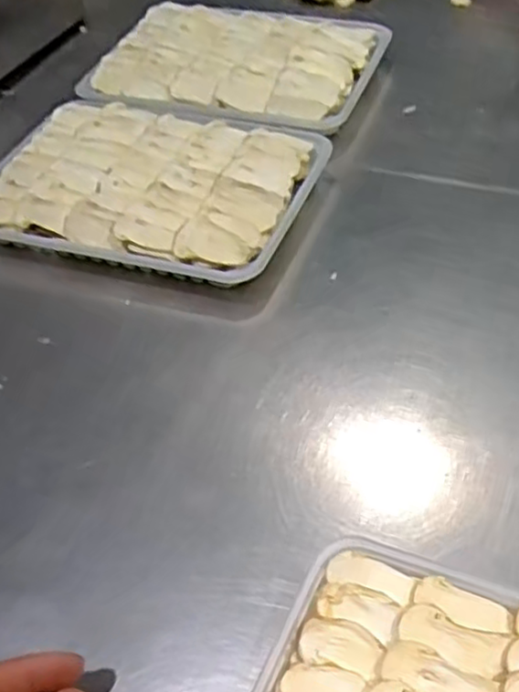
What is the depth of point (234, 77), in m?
0.57
